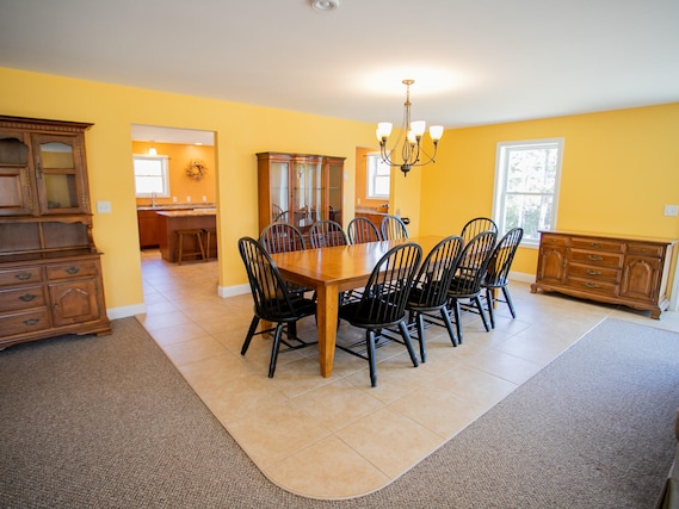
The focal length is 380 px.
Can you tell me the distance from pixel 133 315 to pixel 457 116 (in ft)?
15.7

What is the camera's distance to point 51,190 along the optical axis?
3458mm

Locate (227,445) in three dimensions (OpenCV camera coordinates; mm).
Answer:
(-616, 1045, 2089)

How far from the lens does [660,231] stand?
4.57 meters

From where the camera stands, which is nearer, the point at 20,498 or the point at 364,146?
the point at 20,498

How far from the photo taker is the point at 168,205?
8.58 meters

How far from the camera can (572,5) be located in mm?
2109

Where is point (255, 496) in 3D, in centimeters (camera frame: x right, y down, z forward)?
(-38, 111, 175)

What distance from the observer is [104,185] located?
12.5 ft

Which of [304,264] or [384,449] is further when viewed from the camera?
[304,264]

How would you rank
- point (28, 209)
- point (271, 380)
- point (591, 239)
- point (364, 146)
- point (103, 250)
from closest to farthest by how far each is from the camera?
point (271, 380), point (28, 209), point (103, 250), point (591, 239), point (364, 146)

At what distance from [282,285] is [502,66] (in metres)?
2.51

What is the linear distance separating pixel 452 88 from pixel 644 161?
2.66m

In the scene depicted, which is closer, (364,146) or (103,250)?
(103,250)

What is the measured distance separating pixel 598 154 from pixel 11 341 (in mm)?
6573

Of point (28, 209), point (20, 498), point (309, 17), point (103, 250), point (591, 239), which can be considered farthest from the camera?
point (591, 239)

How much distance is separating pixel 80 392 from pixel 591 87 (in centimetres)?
507

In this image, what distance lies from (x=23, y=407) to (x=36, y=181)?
6.26ft

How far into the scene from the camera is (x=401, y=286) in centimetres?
277

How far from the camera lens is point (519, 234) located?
12.8 feet

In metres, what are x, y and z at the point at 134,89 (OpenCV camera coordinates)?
(-2.09, -1.67, 3.87)

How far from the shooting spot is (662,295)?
4450 millimetres

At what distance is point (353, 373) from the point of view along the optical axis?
2.89 meters
